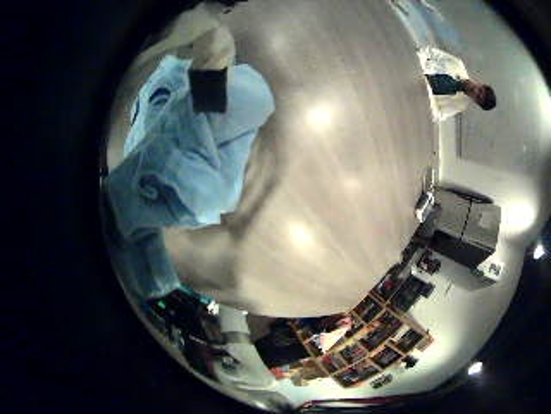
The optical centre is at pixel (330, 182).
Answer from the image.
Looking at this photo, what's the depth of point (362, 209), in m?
0.351m.
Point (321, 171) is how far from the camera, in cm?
25.2cm.
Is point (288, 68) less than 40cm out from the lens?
Yes.
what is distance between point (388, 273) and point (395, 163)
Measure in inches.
82.3in.
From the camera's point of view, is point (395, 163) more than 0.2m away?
Yes.
